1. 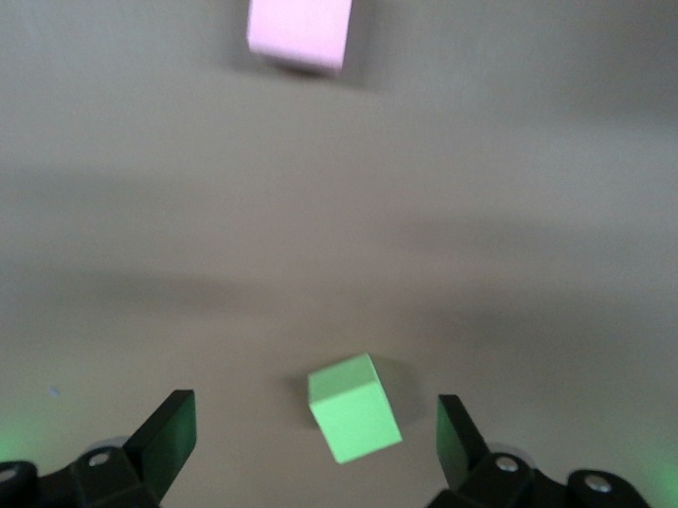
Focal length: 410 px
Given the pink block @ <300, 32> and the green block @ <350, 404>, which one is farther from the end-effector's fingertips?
the pink block
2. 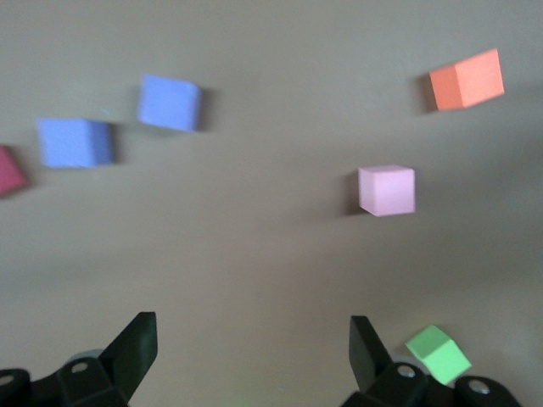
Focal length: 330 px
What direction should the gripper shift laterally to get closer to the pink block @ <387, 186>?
right
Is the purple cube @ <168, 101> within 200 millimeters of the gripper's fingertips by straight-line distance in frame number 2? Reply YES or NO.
NO
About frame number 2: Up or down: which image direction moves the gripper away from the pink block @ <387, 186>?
down
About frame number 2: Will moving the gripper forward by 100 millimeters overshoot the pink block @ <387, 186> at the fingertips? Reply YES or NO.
NO
